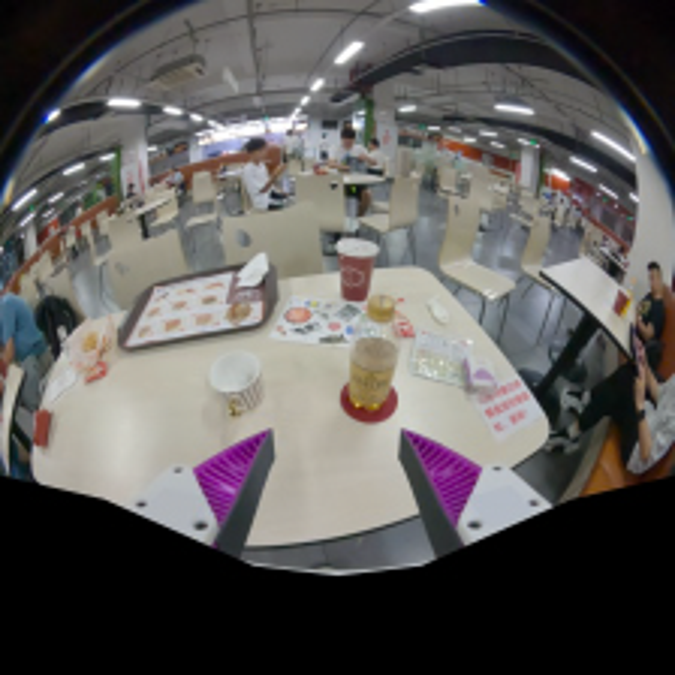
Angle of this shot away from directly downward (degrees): 48°
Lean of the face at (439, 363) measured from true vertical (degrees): 90°
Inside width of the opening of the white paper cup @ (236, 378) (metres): 0.073 meters
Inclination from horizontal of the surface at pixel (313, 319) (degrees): 1°
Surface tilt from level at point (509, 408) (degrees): 1°
